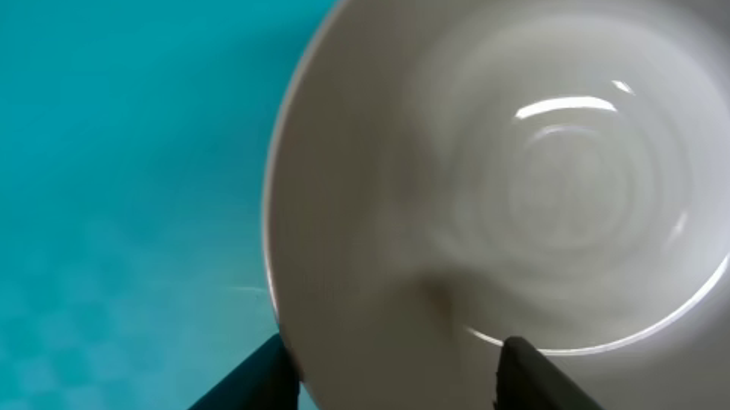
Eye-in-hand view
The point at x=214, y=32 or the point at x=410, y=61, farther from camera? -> The point at x=214, y=32 lies farther out.
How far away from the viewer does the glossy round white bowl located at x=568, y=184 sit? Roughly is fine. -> 11 cm.
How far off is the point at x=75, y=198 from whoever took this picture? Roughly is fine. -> It's about 15 cm away.
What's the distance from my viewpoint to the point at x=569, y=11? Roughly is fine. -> 10 cm from the camera.
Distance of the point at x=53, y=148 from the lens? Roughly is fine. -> It's roughly 14 cm from the lens.
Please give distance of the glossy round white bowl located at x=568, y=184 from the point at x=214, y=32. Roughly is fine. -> Roughly 10 cm.
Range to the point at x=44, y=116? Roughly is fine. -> The camera is 14 cm from the point at x=44, y=116.
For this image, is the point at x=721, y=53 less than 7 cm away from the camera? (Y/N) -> N
